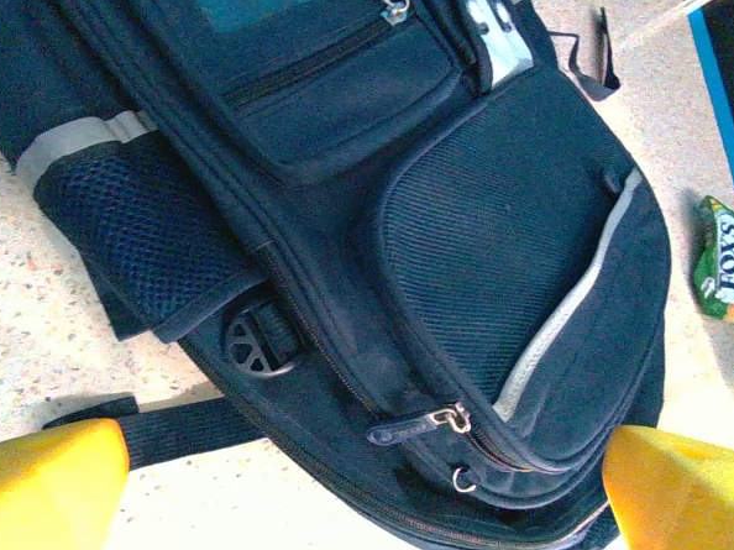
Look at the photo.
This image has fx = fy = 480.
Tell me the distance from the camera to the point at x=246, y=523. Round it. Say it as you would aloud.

Twenty-four centimetres

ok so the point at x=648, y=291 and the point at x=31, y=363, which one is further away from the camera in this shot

The point at x=648, y=291

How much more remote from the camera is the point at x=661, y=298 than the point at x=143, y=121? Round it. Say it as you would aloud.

Twelve centimetres

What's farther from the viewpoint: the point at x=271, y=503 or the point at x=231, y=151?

The point at x=271, y=503

